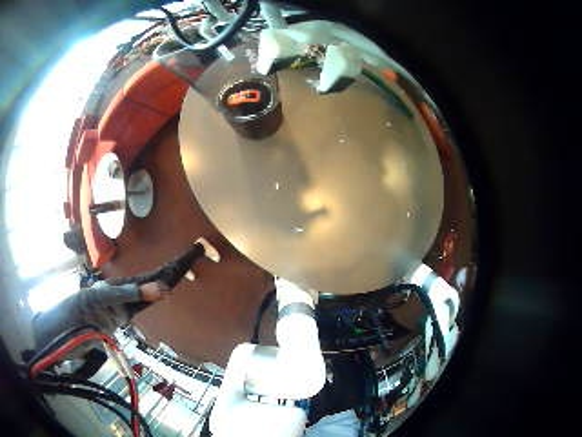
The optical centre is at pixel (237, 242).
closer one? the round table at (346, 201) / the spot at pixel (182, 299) Looks like the round table at (346, 201).
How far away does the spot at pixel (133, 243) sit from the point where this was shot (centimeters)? The depth is 170.0 cm.
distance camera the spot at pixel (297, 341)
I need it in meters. Maybe 0.198 m.
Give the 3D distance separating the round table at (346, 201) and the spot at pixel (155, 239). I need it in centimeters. Close to 178.0 cm.
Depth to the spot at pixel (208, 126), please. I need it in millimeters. 281 mm.
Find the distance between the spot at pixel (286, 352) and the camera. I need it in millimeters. Roughly 180 mm.
